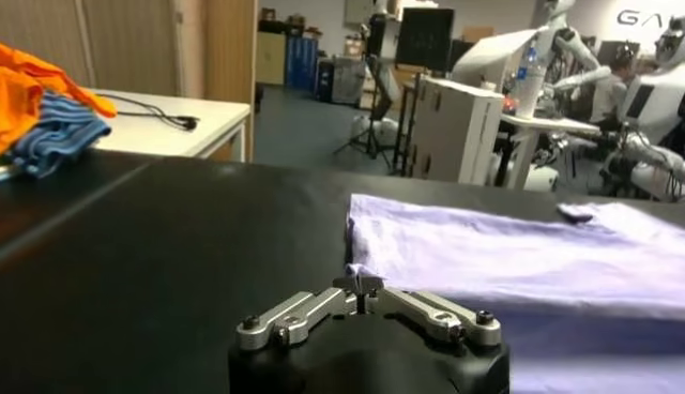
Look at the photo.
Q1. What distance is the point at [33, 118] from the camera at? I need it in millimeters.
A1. 466 millimeters

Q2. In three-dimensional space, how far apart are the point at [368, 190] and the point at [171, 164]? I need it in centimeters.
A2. 31.1 centimeters

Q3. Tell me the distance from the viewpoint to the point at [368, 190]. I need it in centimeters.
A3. 53.5 centimeters

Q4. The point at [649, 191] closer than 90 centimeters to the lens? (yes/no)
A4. No

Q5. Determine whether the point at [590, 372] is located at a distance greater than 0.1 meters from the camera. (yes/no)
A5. Yes

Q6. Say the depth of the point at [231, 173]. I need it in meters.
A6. 0.538 meters

